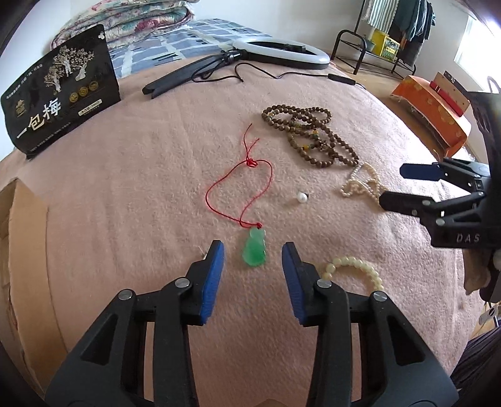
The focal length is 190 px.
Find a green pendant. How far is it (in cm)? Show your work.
Position in the image: (255, 247)
Opposite edges: (243, 247), (265, 246)
Span in pixels = √((265 - 243)² + (247 - 246)²) = 22 px
Actual span ≈ 1.6 cm
Distance = focal length · actual span / span in pixels = 190 · 1.6 / 22 = 13.8 cm
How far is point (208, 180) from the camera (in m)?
0.170
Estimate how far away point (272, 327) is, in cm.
11.3
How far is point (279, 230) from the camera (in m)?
0.151
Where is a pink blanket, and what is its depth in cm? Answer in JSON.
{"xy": [141, 194], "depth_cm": 15.7}
